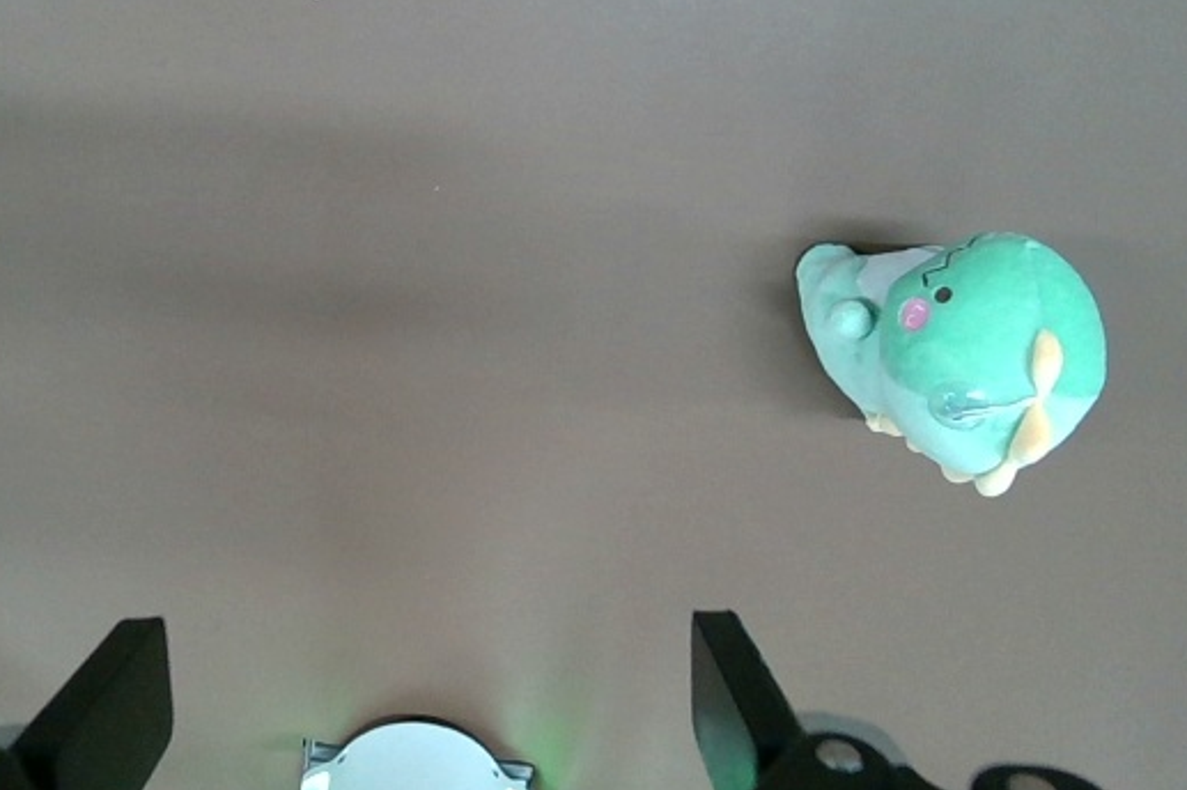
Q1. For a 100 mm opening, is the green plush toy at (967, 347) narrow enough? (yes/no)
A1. No.

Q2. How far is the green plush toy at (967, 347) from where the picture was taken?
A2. That's 42.6 cm.

